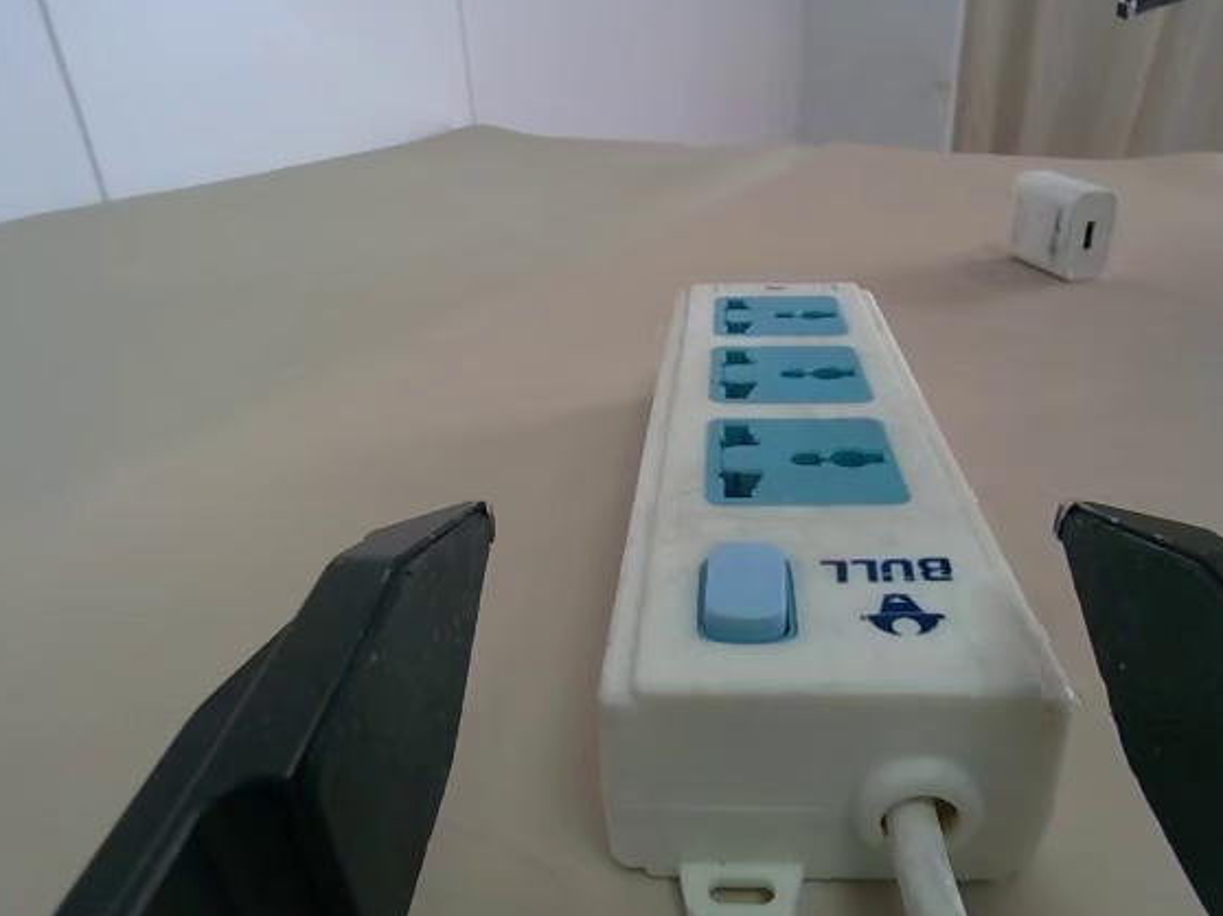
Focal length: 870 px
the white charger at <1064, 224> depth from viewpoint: 337 millimeters.
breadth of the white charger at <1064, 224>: 43 millimeters.
